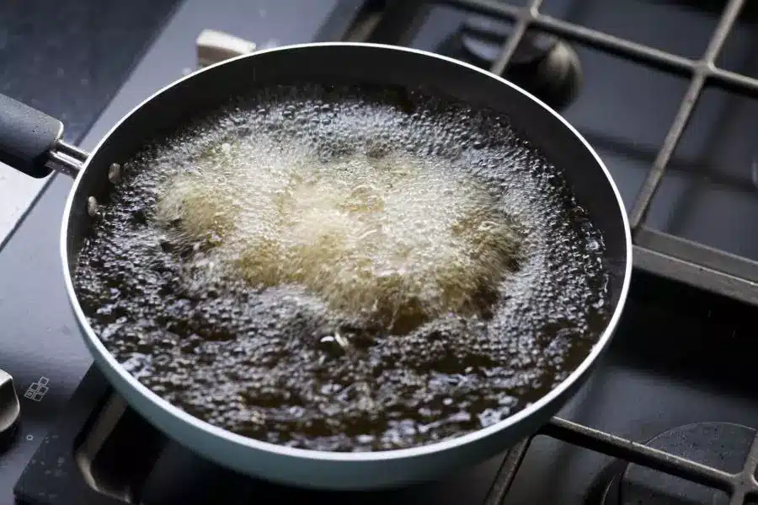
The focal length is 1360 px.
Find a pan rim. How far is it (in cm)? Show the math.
Position in the image: (346, 455)
Endpoints: (68, 295), (624, 299)
Size in the image = √((624 - 68)² + (299 - 295)²) = 556 px
Actual size ≈ 27.5 cm
Distance from the camera = focal length · actual size / size in the image = 1360 · 27.5 / 556 = 67.3 cm
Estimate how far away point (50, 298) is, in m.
0.846
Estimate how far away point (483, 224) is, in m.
0.781
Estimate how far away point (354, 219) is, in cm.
77.3
